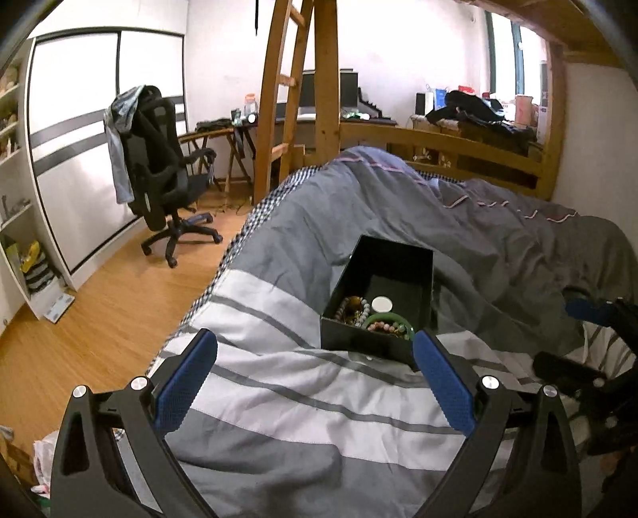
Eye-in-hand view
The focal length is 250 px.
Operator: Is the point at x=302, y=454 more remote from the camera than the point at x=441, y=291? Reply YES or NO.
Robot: NO
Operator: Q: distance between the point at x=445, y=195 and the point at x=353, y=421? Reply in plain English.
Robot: About 680 mm apart.
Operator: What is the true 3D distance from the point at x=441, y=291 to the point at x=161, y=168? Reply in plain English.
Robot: Estimated: 1433 mm.
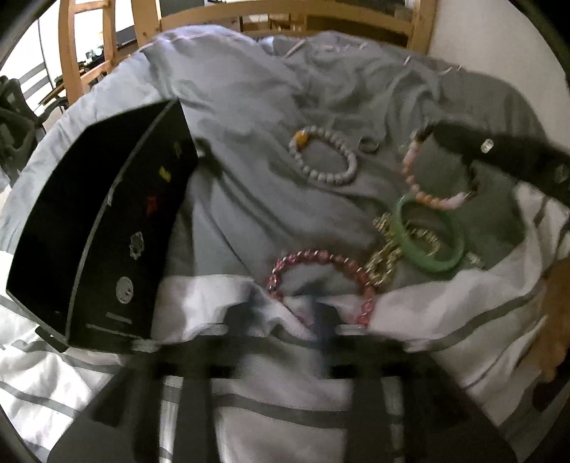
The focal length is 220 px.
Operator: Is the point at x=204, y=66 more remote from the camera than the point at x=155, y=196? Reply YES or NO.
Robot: YES
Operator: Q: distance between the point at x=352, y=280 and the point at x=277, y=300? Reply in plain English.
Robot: About 50 mm apart.
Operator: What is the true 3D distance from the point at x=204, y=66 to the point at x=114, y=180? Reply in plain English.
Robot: Estimated: 267 mm.
